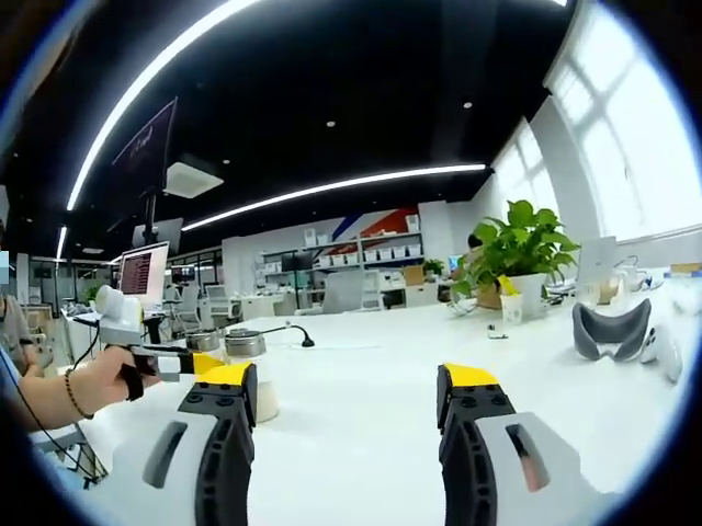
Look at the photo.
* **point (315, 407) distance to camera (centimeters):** 29.1
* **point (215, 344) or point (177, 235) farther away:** point (177, 235)
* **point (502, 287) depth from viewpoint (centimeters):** 56.7
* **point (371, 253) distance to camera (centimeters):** 525.2
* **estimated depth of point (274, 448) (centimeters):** 18.7
